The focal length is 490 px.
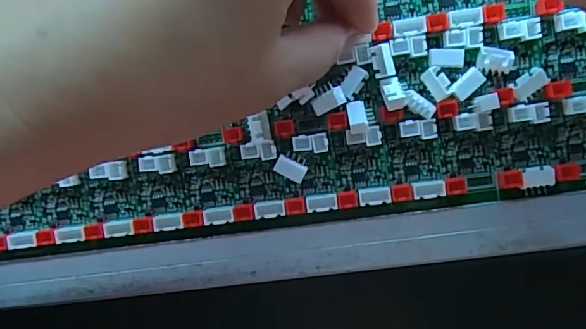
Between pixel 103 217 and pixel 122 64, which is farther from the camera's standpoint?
pixel 103 217

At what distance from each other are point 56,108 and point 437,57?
0.471 ft

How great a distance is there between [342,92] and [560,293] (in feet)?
0.634

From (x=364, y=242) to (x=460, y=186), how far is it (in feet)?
0.149

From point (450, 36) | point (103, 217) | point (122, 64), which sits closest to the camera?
point (122, 64)

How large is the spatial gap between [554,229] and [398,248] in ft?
0.210

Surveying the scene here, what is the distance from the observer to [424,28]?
0.642 ft

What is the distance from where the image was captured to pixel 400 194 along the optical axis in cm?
20.2

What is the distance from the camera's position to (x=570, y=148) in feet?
0.662

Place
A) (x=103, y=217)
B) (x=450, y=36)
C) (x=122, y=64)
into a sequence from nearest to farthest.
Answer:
(x=122, y=64), (x=450, y=36), (x=103, y=217)

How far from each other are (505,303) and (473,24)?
0.613 ft

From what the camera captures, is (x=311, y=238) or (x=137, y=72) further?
(x=311, y=238)

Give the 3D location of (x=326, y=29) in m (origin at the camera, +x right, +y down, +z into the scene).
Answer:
(0.011, -0.046, 0.166)

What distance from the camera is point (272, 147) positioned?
0.206 meters

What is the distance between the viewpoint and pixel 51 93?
0.112 metres

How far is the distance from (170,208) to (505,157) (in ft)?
0.472

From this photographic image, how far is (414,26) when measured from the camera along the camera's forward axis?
19.6cm

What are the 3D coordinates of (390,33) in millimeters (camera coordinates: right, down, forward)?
(39, -52, 197)

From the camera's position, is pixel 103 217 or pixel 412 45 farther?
pixel 103 217

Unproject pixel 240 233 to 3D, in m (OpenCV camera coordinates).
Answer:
(-0.023, 0.030, 0.214)

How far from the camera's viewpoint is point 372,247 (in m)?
0.209

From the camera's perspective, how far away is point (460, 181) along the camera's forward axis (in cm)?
20.0

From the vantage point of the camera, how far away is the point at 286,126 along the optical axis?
8.03 inches
